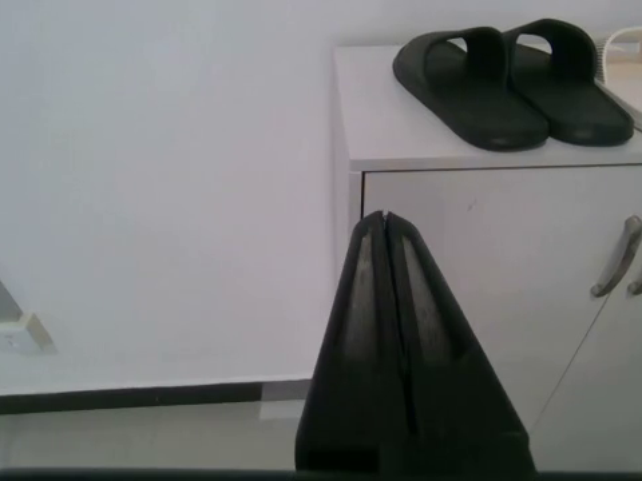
Check whether the camera can see a cabinet. Answer: Yes.
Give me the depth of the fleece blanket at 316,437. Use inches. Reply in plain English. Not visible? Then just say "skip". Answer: skip
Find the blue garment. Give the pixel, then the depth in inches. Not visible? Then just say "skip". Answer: skip
Does the camera see the point at 12,211 from a shorter distance than the point at 586,75? Answer: No.
